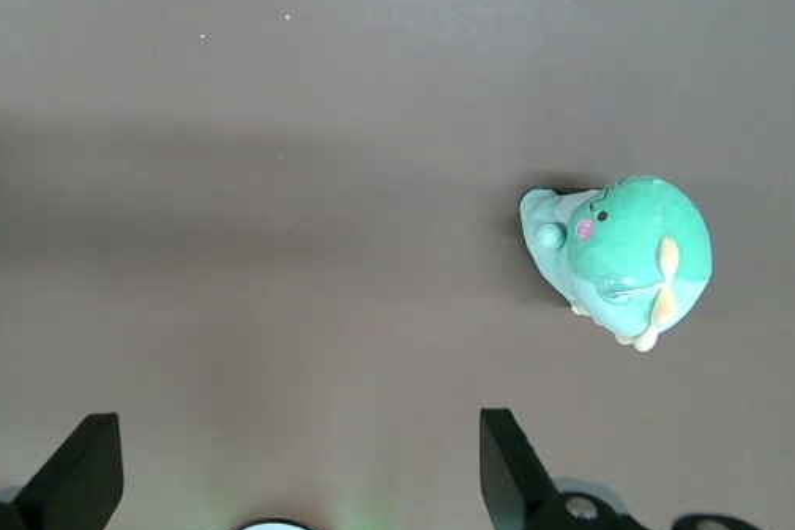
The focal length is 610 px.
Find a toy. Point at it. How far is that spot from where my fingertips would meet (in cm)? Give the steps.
Where the fingertips would meet: pixel (301, 421), depth ≈ 16.4 cm
Toy: pixel (623, 248), depth ≈ 44.4 cm
Ahead = object depth - fingertip depth = 44.4 - 16.4 = 28.0 cm
Right of the fingertips ≈ 21.7 cm
Down from the fingertips ≈ -2.4 cm
Straight-line distance = √(ahead² + right² + down²) = √(28.0² + 21.7² + (-2.4)²) = 35.5 cm
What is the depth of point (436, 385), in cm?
66.2
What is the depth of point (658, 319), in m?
0.445
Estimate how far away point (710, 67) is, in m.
0.572
